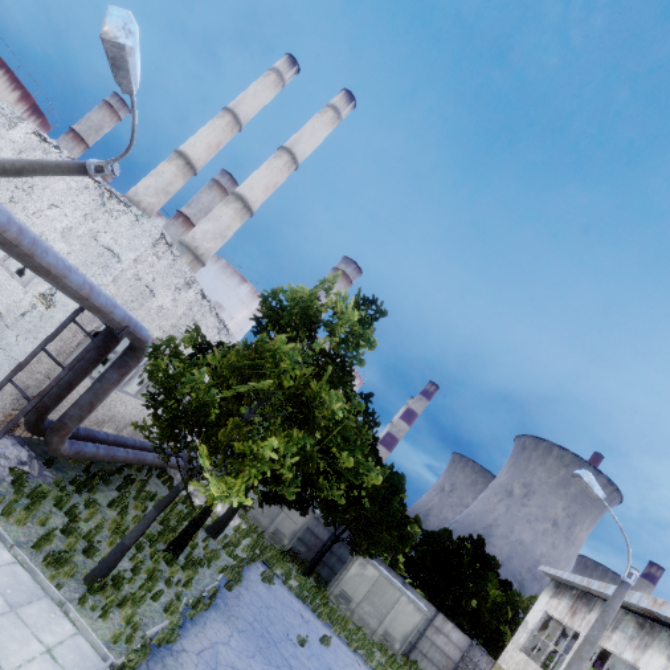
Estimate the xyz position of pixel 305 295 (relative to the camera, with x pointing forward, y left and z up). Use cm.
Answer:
(1065, 78, 93)

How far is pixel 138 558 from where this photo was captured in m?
11.9

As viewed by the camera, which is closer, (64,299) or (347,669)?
(64,299)

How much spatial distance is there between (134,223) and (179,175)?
90.9 ft

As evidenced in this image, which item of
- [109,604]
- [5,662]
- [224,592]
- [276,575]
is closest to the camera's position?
[5,662]

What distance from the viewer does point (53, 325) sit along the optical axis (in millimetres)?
12111

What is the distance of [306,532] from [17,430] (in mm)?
22054

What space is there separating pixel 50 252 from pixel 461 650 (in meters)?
33.4

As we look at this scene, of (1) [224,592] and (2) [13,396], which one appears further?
(1) [224,592]

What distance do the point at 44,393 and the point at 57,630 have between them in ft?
17.5

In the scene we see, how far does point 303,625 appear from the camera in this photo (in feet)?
59.3

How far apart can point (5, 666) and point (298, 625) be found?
14.1 metres

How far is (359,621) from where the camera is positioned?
25022 mm

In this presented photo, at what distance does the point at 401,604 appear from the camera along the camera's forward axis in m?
25.4

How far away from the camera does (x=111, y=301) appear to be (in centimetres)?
1013

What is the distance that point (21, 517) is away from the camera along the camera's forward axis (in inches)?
369

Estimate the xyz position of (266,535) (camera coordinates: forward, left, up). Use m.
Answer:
(26.63, 4.51, -13.16)

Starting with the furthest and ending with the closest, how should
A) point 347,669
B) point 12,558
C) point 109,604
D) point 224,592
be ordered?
point 347,669 > point 224,592 > point 109,604 > point 12,558

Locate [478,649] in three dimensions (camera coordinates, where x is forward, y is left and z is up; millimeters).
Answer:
(27785, -9675, -21390)

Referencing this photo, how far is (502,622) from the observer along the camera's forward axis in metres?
29.6

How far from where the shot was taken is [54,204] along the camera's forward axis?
1351cm

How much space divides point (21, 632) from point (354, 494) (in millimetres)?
10741
